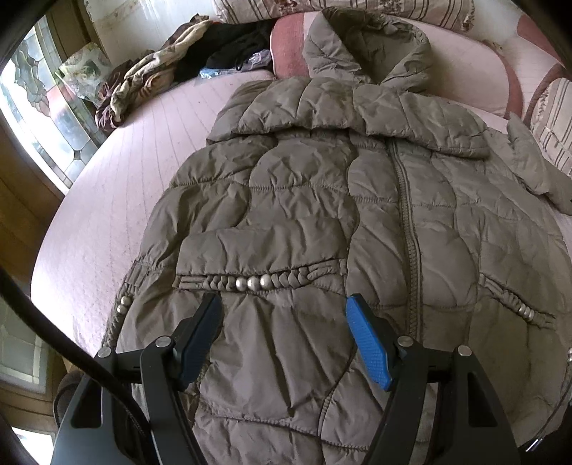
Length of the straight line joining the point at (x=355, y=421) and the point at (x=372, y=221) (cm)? 14.7 cm.
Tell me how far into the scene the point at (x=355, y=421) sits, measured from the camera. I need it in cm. 9.0 cm.
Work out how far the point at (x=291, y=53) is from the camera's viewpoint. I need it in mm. 422 mm.
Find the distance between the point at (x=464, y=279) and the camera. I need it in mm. 126 mm.
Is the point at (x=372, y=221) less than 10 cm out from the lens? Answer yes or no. No.
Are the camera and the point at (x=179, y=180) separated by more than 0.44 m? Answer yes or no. No.
